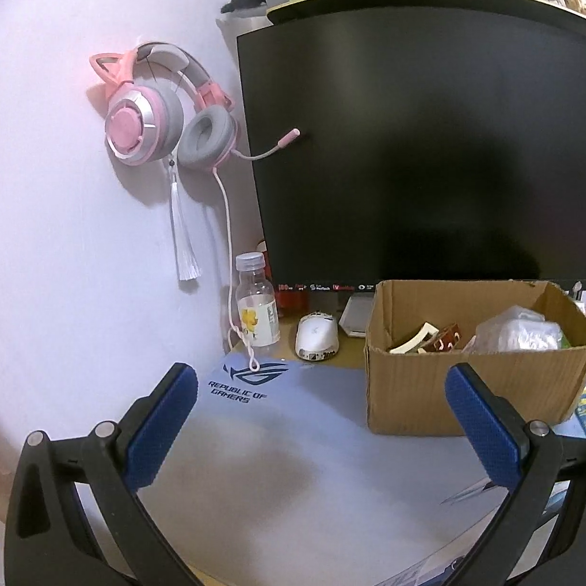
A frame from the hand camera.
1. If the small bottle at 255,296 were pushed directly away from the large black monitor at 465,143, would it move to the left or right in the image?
left
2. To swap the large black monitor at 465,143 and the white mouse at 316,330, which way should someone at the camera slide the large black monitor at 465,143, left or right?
left
